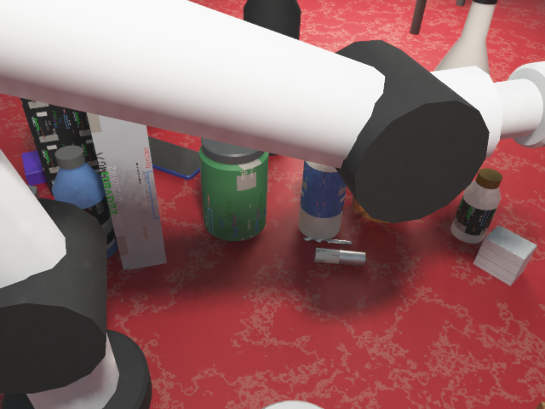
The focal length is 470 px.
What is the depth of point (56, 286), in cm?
30.7
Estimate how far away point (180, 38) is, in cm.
24.4
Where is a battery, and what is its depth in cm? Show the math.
Position in the image: (340, 256)
Endpoints: (315, 254), (365, 259)
Size in the image = sqrt((365 - 315)**2 + (259 - 254)**2) = 50 px
True size ~ 6.5 cm
Distance from the camera = focal length * true size / size in the image = 470 * 6.5 / 50 = 61.1 cm
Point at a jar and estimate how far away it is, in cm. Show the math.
Position in the image: (233, 189)
Endpoints: (202, 189), (267, 191)
Size in the image = sqrt((267 - 202)**2 + (191 - 189)**2) = 65 px
True size ~ 8.4 cm
Distance from the camera = focal length * true size / size in the image = 470 * 8.4 / 65 = 60.7 cm
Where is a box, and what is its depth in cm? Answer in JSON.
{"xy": [33, 168], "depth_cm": 72.1}
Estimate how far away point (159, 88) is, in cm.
24.6
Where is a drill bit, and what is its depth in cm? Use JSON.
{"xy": [329, 241], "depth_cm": 64.5}
